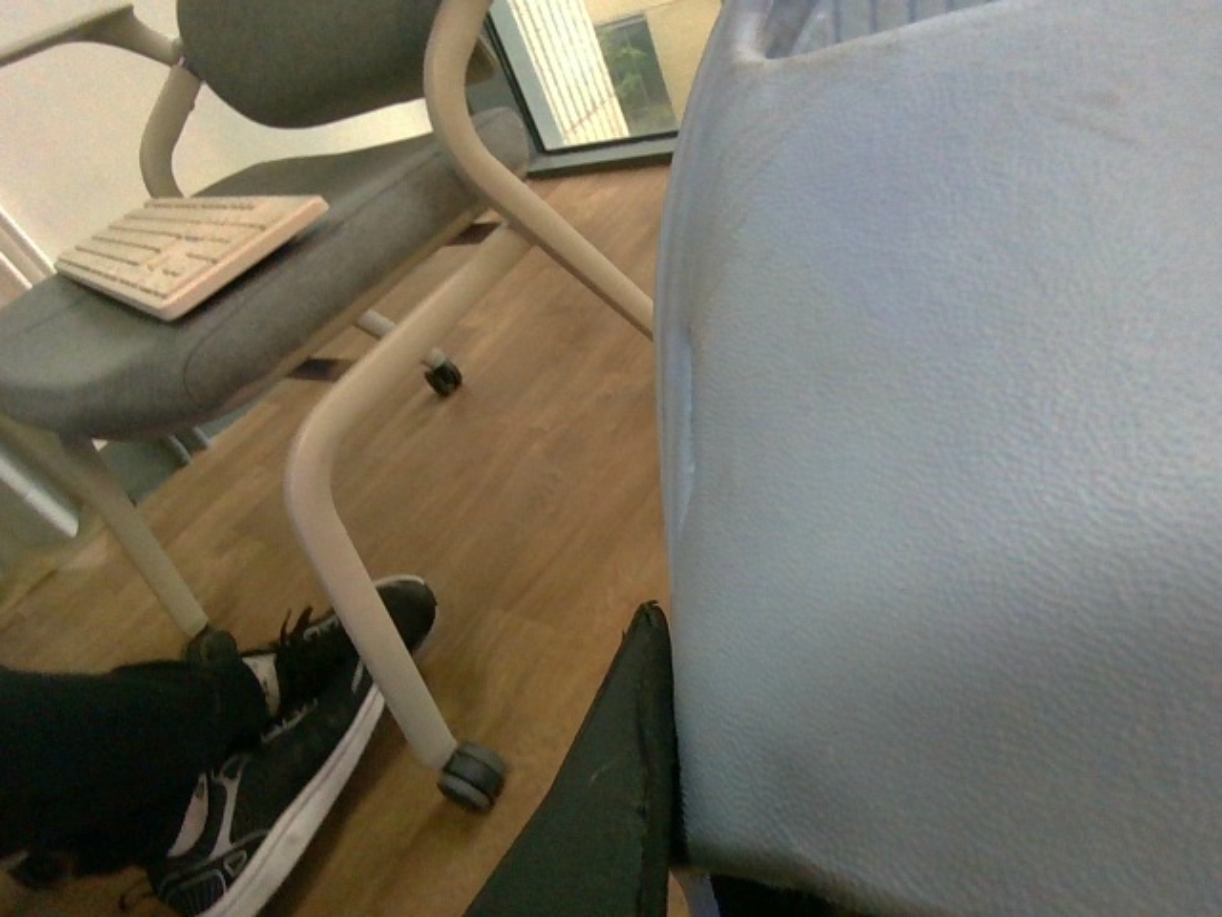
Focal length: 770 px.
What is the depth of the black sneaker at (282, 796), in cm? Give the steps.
True size: about 9.4 cm
Edges: (228, 758), (320, 824)
Size in the image = sqrt((320 - 228)^2 + (824 - 758)^2) = 113 px
Distance = focal length * true size / size in the image = 770 * 9.4 / 113 = 64.1 cm
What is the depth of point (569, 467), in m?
0.98
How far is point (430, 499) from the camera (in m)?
1.05
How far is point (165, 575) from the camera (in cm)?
82.9
